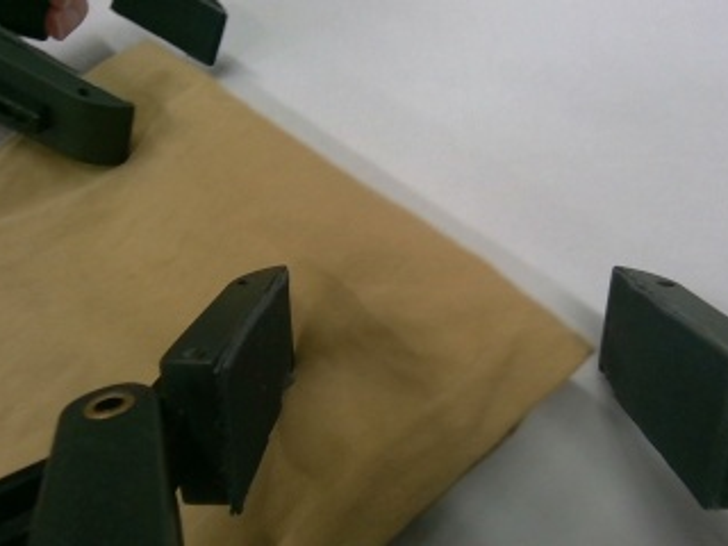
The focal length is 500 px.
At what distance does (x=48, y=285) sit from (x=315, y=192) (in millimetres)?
79

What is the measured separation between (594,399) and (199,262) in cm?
10.1

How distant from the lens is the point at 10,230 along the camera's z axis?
0.536 feet

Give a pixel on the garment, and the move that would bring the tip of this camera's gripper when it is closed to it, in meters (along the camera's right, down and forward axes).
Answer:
(92, 249), offset (-0.097, -0.013, 0.039)

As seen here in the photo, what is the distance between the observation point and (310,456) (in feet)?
0.327

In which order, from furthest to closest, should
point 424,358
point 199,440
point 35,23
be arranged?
point 35,23 → point 424,358 → point 199,440

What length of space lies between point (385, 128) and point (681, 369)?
11.7 centimetres

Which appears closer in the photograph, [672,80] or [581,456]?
[581,456]

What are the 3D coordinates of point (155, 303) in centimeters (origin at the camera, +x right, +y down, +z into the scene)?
(-5.2, 0.8, 12.8)

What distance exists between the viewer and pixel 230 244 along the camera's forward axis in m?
0.133

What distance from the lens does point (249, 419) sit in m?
0.075

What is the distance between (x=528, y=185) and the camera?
13.3cm

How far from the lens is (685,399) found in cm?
6.7

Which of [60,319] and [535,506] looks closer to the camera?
[535,506]

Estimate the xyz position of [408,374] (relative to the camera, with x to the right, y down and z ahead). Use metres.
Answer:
(0.009, 0.019, 0.093)

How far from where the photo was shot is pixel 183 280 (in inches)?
5.11

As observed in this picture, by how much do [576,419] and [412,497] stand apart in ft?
0.123

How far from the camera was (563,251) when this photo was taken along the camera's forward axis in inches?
4.72
